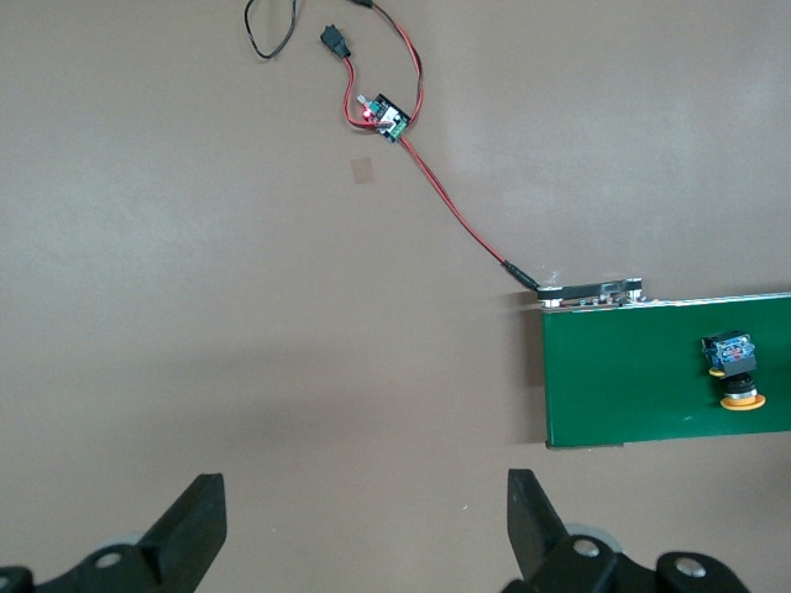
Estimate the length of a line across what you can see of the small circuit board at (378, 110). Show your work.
Physical size: about 6.2 cm
Opposite edges: (364, 96), (402, 132)
Apparent size = sqrt((402 - 364)^2 + (132 - 96)^2) = 52 px
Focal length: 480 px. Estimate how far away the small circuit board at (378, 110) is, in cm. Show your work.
Depth = focal length * physical size / apparent size = 480 * 6.2 / 52 = 57.2 cm
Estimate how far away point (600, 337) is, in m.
0.51
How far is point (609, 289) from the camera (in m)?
0.52
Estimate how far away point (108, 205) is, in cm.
58.5
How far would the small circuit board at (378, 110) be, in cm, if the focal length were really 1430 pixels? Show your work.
Depth = focal length * physical size / apparent size = 1430 * 6.2 / 52 = 170.5 cm
